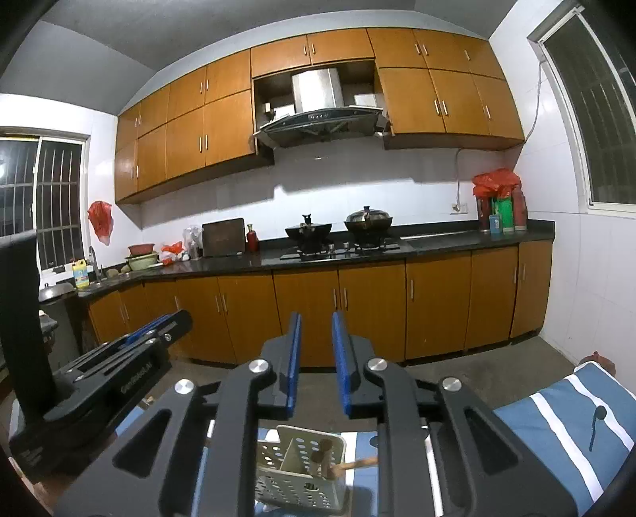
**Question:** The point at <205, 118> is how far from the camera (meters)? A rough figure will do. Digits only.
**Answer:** 1.50

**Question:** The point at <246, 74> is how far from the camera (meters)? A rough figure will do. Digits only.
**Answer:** 1.40

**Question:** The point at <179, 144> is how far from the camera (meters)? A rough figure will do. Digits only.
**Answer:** 1.57

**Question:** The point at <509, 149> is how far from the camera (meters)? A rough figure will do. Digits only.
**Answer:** 1.42

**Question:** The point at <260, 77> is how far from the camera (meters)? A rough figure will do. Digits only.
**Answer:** 1.40

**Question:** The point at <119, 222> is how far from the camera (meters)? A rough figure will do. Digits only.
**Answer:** 1.85

